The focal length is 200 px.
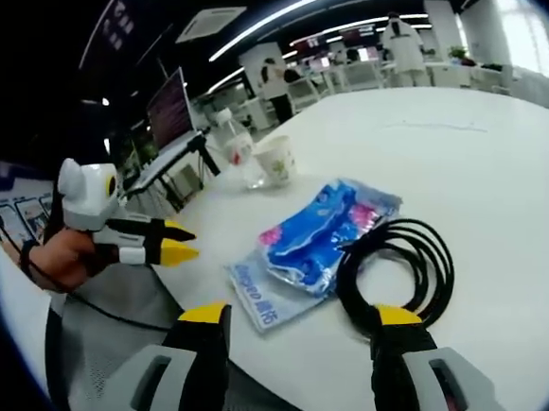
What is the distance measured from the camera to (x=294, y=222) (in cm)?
25.2

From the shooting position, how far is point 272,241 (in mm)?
242

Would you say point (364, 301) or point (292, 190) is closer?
point (364, 301)

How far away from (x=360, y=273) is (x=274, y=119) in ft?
12.722

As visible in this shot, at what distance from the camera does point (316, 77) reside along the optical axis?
2.956 metres

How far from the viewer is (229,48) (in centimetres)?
358.2

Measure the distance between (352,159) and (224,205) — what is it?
11.26 inches

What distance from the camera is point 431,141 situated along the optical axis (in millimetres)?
303

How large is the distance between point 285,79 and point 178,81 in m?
2.640

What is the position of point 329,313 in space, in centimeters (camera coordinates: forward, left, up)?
(16.6, -5.1, -10.3)

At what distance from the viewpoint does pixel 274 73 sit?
2650mm

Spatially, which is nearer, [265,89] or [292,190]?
[292,190]

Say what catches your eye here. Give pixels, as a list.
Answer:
- coiled black cable (399, 265)

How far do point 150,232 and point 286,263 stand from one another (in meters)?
0.168

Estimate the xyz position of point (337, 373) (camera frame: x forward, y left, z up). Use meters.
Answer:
(0.116, -0.048, -0.140)

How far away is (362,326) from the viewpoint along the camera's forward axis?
13.7 cm

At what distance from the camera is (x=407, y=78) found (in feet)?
5.895

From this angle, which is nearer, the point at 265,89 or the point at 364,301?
the point at 364,301
